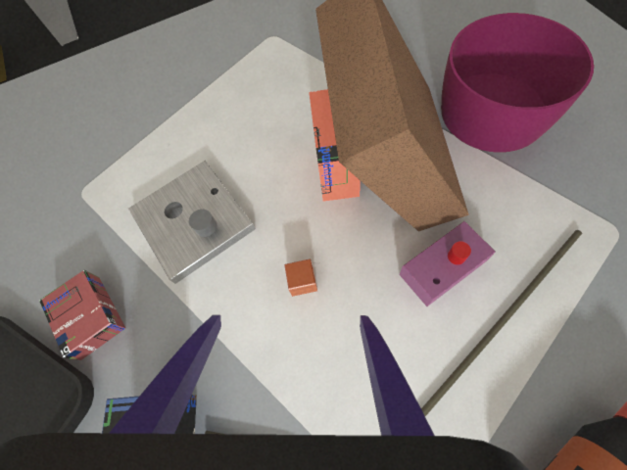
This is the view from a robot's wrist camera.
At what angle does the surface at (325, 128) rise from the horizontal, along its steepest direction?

0 deg

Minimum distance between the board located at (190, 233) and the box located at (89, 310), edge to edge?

0.05 m

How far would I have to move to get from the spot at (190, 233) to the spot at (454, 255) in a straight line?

0.21 m

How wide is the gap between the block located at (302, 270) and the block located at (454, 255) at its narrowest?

0.07 m

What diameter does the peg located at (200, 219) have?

0.02 m

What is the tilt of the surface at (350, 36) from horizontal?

30 deg

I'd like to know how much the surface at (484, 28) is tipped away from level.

88 deg

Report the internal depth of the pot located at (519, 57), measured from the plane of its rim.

0.06 m

